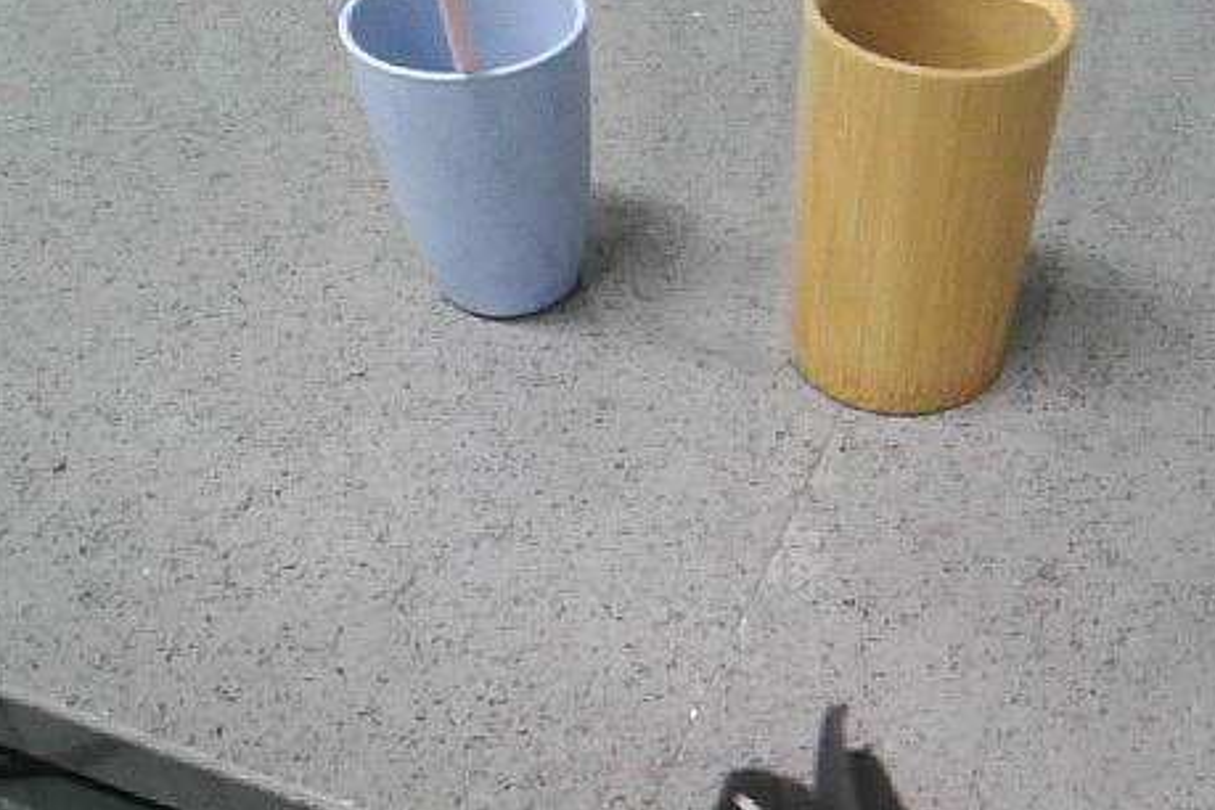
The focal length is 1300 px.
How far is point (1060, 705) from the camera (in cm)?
37.9
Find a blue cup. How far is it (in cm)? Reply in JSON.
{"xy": [488, 146], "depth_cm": 41.9}
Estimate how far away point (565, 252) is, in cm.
47.4
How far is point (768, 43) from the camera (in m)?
0.630
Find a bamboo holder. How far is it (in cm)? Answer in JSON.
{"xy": [935, 46], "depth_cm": 43.2}
